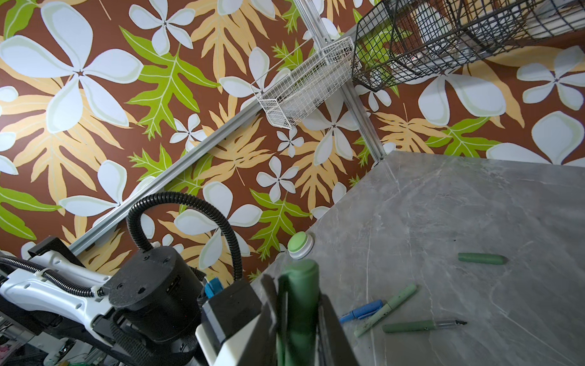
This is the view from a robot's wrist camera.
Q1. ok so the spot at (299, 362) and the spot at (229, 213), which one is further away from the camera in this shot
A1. The spot at (229, 213).

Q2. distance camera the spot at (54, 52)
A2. Approximately 50.6cm.

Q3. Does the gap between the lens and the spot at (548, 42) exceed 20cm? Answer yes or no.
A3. Yes.

